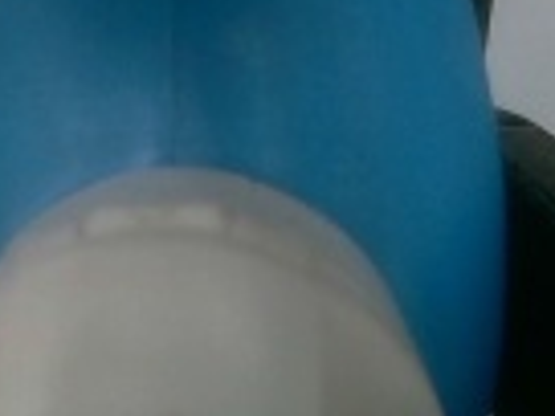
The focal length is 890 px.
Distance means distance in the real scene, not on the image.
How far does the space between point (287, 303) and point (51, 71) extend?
0.023 m

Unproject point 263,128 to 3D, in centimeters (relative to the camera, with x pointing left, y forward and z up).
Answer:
(0.1, 5.3, 0.5)

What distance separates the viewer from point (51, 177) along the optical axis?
0.051 metres

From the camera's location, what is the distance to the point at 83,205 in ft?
0.143

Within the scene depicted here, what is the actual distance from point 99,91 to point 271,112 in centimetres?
1.0

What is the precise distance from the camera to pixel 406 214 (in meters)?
0.061

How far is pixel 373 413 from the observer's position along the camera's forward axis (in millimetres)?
40

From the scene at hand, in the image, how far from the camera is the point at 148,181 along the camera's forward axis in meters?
0.045

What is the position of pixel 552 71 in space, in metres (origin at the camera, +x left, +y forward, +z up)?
(-0.103, 0.363, 0.053)

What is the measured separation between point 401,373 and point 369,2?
0.026 meters

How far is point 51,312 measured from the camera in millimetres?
39

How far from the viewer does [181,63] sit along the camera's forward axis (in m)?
0.052

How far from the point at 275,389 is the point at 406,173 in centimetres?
2.5

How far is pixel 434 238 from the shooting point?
2.85 inches

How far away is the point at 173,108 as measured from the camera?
5.2 cm

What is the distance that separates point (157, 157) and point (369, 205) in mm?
14

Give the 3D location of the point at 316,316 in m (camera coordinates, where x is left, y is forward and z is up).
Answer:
(-0.001, 0.040, -0.005)
